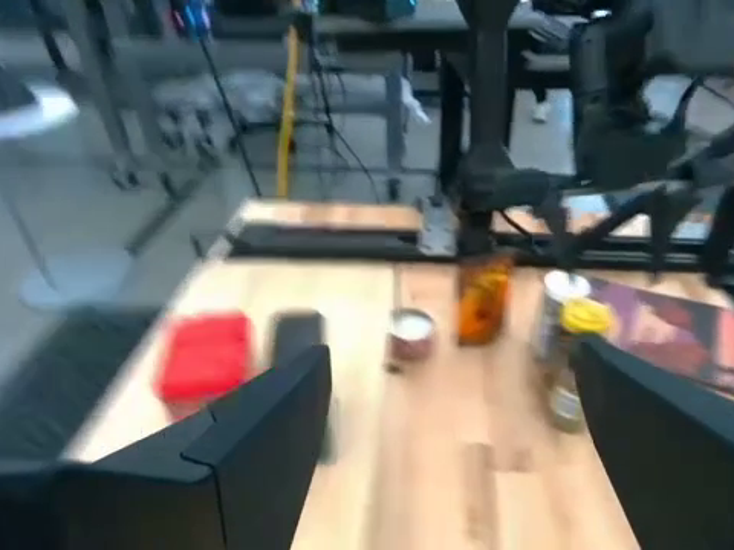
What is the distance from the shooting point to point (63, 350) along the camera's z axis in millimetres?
860

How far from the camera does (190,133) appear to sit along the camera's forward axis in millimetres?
3005

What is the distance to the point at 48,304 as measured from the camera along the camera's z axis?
189.3 centimetres

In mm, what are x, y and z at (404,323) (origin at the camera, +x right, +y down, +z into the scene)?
(47, 59, 602)

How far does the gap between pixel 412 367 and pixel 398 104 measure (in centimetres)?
184.0

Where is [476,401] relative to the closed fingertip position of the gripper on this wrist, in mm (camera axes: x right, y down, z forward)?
(101, 120, 431)

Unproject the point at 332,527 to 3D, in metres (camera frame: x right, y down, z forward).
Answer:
(-0.019, 0.147, 0.287)

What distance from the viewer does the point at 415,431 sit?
511mm

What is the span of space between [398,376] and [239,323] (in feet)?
0.98

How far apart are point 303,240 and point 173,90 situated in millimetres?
2042

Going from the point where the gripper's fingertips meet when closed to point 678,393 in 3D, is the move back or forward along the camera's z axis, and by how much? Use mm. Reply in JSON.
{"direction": "back", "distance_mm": 34}

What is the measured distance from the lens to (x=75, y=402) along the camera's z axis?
0.77 m

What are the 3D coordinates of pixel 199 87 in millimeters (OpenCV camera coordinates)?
(-796, -899, 2462)

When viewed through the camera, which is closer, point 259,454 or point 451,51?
point 259,454

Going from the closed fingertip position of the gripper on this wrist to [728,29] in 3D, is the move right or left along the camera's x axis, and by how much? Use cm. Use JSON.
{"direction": "right", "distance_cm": 20.8}

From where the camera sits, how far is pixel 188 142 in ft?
9.89

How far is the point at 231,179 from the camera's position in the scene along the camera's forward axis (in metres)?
2.78

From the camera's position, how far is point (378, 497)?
455 mm

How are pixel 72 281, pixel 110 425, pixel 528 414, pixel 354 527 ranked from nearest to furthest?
pixel 354 527, pixel 110 425, pixel 528 414, pixel 72 281

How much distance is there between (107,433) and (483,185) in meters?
0.50

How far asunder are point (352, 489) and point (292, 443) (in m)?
0.25

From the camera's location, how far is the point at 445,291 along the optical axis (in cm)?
70.4

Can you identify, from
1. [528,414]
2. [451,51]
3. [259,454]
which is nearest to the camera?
[259,454]

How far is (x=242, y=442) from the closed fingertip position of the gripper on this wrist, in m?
0.06

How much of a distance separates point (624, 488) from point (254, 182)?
2.75 m

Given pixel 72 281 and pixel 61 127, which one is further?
pixel 61 127
